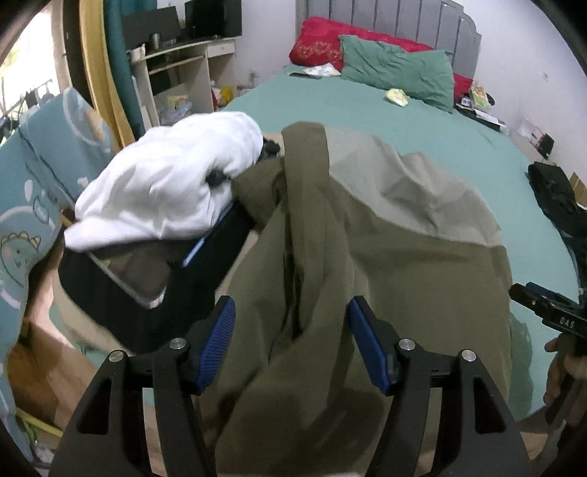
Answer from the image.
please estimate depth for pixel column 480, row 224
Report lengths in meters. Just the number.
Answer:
0.189
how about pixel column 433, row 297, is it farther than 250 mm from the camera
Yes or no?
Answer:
no
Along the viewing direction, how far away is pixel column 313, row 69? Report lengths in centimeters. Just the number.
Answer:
94.9
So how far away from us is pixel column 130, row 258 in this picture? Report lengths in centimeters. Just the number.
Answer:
16.9
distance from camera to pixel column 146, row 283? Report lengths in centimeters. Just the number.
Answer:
15.3
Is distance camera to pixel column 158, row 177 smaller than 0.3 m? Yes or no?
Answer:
yes
